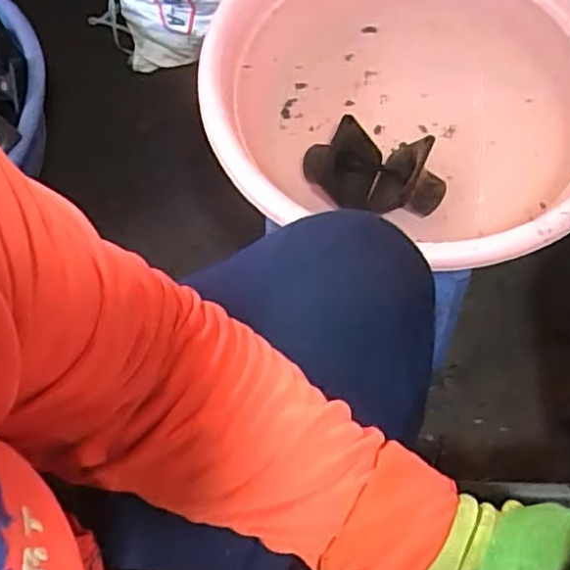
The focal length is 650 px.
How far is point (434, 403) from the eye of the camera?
113.3 cm

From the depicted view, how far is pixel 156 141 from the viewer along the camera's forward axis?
1498mm

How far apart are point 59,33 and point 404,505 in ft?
4.861

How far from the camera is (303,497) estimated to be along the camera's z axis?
337 mm

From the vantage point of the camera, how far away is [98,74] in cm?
147.6

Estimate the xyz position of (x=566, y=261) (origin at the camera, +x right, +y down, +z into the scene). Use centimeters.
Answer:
(55.7, -4.7, 126.9)

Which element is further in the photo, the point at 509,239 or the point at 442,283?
the point at 442,283

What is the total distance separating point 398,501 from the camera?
0.337 meters

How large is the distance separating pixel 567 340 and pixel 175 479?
98.5cm

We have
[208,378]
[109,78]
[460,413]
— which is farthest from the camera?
[109,78]

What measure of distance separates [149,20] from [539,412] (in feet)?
3.413

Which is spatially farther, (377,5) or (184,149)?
(184,149)

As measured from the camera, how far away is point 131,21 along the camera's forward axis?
133.5cm

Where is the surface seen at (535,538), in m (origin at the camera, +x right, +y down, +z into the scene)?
(0.129, 0.130, 0.336)

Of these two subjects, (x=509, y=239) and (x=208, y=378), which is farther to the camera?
(x=509, y=239)

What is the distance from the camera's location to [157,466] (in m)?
0.338

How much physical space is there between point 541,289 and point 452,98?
2.239ft

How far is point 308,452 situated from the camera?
0.337 m

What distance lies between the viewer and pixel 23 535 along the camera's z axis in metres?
0.202

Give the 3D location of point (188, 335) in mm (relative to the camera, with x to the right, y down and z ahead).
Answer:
(-49, 26, 340)

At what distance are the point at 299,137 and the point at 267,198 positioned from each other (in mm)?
153

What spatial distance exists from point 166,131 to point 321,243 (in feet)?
3.710

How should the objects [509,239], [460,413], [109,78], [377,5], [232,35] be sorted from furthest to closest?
1. [109,78]
2. [460,413]
3. [377,5]
4. [232,35]
5. [509,239]
